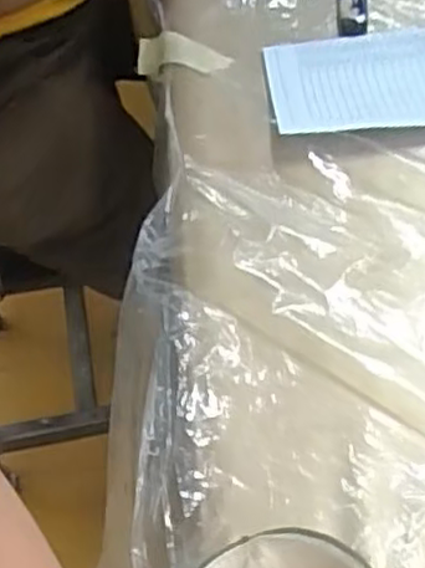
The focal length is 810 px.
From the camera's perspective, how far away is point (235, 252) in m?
0.435

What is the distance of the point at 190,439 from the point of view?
37.4 centimetres

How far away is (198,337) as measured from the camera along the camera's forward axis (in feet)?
1.344

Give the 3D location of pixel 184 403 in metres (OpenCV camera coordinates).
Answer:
(-0.013, 0.057, 0.382)

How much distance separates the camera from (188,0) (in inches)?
24.02

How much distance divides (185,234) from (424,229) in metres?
0.131

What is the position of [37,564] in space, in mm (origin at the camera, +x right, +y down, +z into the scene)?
(-52, 82, 233)

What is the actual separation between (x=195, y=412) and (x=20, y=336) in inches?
39.70

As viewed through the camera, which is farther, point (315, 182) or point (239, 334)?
point (315, 182)

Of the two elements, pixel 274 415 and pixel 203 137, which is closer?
pixel 274 415

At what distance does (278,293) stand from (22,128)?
0.405 meters

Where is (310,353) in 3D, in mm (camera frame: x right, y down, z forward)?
(49, 35, 403)

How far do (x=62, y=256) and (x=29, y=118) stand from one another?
0.119 metres

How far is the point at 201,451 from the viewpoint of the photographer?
0.370 m

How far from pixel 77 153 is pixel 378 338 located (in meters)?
0.416

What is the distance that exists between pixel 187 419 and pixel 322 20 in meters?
0.319

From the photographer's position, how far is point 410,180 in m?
0.472

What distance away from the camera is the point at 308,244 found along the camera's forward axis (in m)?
0.444

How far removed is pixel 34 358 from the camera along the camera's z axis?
54.27 inches

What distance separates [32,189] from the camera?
2.435 ft

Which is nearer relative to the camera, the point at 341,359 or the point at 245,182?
the point at 341,359
